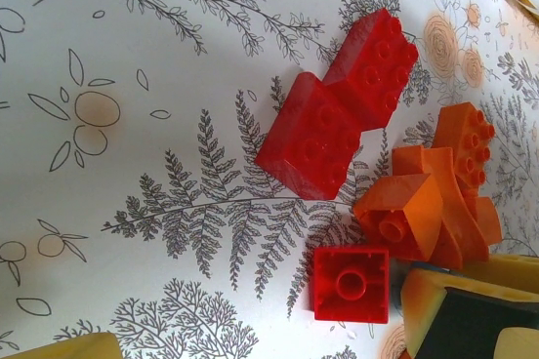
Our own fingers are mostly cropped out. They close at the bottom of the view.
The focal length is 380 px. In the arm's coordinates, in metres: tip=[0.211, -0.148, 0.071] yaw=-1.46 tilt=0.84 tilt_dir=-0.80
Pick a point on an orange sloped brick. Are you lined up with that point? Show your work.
Orange sloped brick: pixel (399, 212)
Going straight down, the gripper lands at: (200, 306)
Offset right in the picture: about 0.088 m
Offset up in the picture: about 0.033 m
Picture right, in the arm's axes = (cos(yaw), sin(yaw)) = (cos(-1.46), sin(-1.46)) = (0.111, -0.994)
Picture up, in the arm's axes = (-sin(yaw), cos(yaw)) = (0.994, 0.111)
Move = offset right * picture right + offset up * picture up = 0.088 * (0.111, -0.994) + 0.033 * (0.994, 0.111) = (0.043, -0.084) m
Target = tip + move = (0.211, -0.148) + (0.043, -0.084) = (0.254, -0.232) m
Length of the move = sqrt(0.043^2 + (-0.084)^2) = 0.094 m
Lined up (within 0.02 m)? 0.094 >= 0.02, so no
